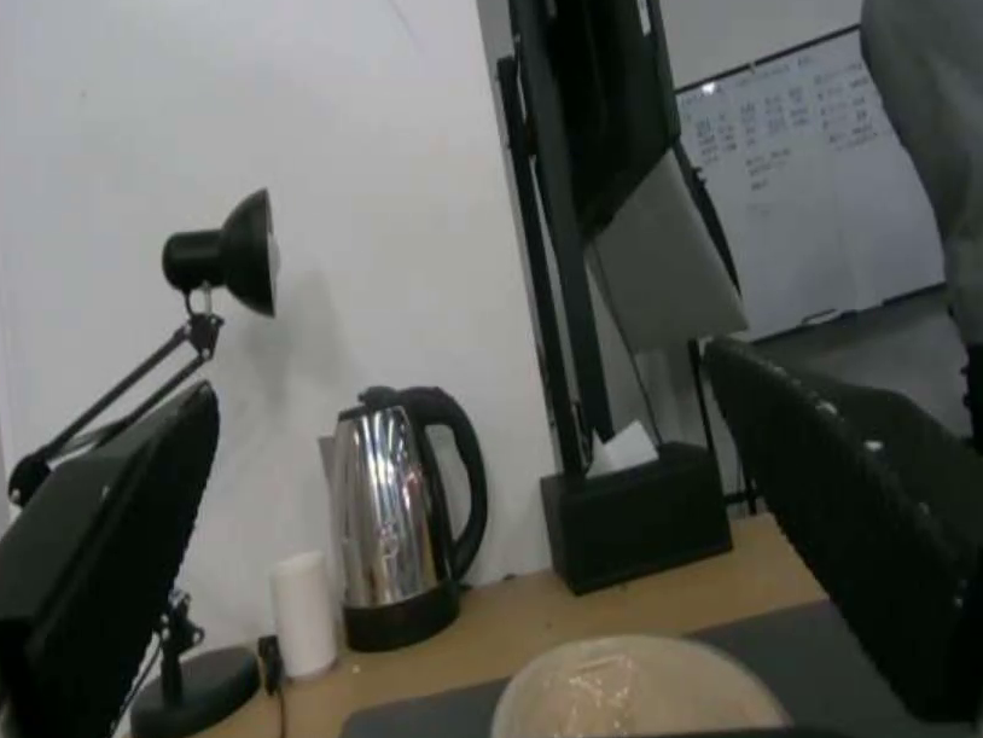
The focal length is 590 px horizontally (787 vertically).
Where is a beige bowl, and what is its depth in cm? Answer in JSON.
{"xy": [621, 685], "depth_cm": 38.4}
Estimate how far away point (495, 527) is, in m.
0.827
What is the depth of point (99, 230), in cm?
92.2
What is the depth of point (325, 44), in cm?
88.3
